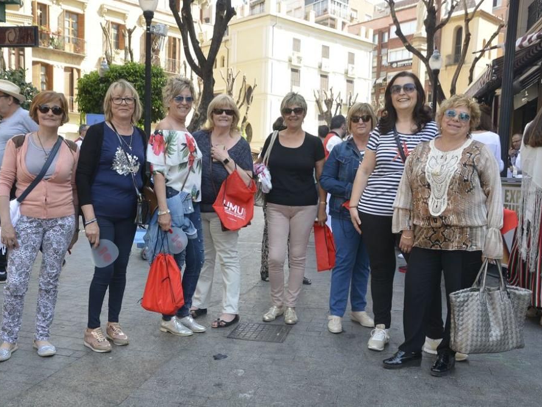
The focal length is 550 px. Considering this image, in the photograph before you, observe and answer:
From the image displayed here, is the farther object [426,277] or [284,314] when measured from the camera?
[284,314]

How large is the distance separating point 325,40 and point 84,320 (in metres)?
55.9

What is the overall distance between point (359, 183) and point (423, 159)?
0.63 metres

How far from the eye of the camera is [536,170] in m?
4.51

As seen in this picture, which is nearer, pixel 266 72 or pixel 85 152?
pixel 85 152

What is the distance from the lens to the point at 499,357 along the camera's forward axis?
161 inches

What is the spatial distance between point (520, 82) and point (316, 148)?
1124 centimetres

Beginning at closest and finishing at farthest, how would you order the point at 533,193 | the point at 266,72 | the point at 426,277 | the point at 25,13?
the point at 426,277, the point at 533,193, the point at 25,13, the point at 266,72

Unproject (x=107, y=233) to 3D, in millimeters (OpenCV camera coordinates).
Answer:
(-1194, 215, 4025)

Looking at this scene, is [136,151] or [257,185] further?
[257,185]

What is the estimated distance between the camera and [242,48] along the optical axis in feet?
178

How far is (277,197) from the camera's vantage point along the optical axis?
4862mm

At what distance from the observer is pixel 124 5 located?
37.0m

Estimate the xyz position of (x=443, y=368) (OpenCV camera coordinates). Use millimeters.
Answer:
(1151, 1105, 3740)

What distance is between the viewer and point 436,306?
13.2ft

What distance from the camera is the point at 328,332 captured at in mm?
4645

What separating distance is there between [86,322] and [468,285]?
313 centimetres

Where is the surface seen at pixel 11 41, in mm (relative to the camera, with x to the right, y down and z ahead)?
(-3627, -2261, 7690)

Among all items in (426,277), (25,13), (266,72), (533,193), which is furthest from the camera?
(266,72)

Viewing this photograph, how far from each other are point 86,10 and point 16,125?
33.1 metres

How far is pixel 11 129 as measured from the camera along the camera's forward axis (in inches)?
226

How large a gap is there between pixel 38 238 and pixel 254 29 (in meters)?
51.8

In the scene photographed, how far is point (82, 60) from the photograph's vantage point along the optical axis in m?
35.0
